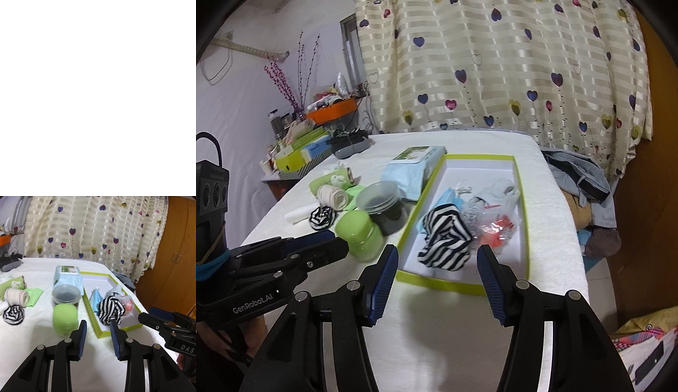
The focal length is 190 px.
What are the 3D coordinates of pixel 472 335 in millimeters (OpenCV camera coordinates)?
(37, 134, 149)

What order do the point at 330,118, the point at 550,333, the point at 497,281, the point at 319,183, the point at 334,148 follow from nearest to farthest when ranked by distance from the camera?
the point at 497,281 → the point at 550,333 → the point at 319,183 → the point at 334,148 → the point at 330,118

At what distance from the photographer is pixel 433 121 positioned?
775 millimetres

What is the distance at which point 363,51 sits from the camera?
21.68 inches

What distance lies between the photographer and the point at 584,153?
642mm

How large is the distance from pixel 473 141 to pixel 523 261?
402 millimetres

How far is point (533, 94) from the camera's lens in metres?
0.567

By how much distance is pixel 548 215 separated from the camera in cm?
25.6

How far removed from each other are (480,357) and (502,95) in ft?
2.695

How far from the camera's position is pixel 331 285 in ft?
0.699

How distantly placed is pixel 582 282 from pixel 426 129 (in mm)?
798

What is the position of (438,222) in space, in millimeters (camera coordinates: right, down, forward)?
(3, 23, 209)

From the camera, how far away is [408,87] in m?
0.687

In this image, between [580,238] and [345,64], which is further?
[345,64]

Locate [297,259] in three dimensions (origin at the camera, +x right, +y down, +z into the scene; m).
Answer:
(-0.098, 0.041, 0.100)

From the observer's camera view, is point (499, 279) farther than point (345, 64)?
No

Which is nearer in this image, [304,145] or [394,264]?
[394,264]

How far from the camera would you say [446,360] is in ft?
0.429

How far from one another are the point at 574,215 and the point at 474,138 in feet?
1.395

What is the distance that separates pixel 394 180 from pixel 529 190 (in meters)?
0.245

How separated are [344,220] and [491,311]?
0.214 m

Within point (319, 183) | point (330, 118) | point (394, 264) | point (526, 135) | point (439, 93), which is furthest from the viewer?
point (330, 118)

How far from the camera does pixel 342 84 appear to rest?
0.791m
